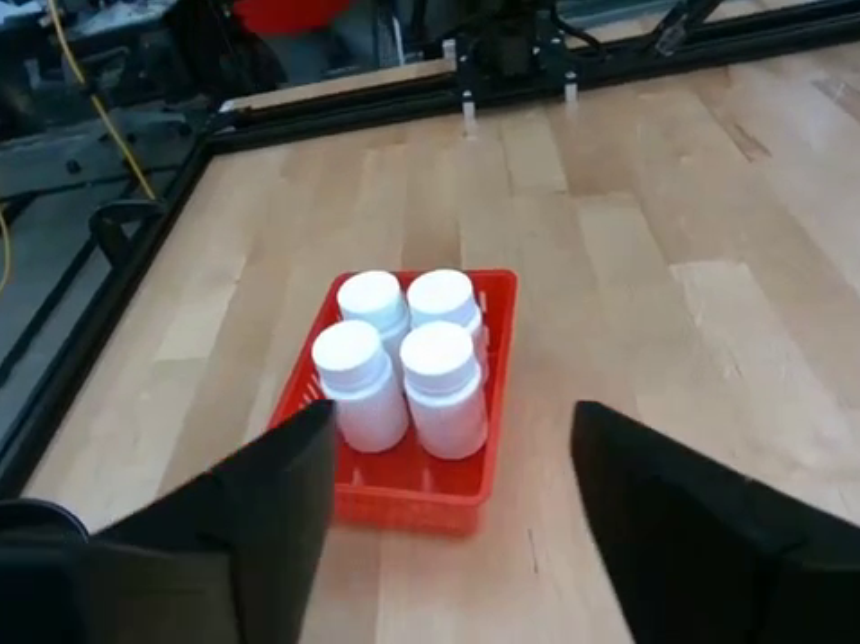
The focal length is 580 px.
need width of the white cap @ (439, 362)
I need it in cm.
3.5 cm
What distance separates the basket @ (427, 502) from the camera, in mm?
258 mm
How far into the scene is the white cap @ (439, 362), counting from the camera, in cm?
28.4 cm
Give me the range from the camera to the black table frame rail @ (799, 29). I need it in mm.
590 mm
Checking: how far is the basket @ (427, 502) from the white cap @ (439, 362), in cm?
6.7 cm
